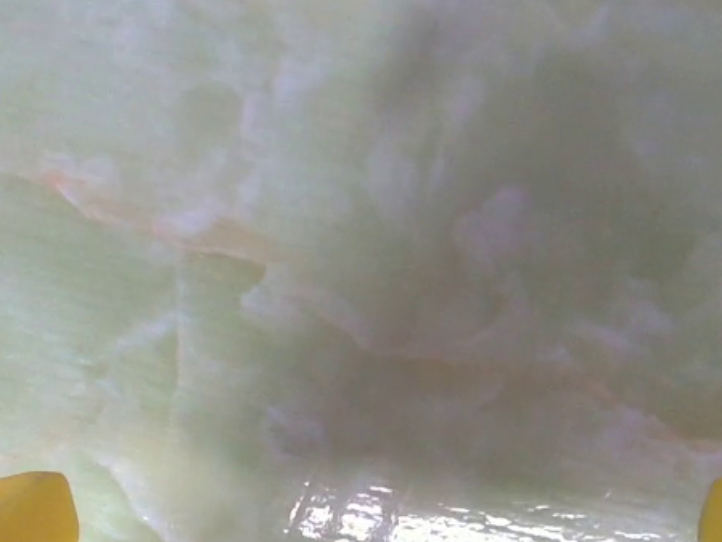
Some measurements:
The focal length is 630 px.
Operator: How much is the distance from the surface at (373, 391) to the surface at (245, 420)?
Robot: 2.5 centimetres
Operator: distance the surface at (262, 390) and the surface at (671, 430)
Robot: 7.6 centimetres
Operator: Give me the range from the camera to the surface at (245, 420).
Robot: 11.9 centimetres
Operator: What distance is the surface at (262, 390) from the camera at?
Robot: 11.8 centimetres
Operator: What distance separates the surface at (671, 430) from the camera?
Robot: 11.4 centimetres
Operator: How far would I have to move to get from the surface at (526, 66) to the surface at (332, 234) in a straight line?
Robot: 4.5 centimetres
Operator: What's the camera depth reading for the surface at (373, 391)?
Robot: 11.7 centimetres
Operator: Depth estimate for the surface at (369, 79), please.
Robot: 11.2 centimetres
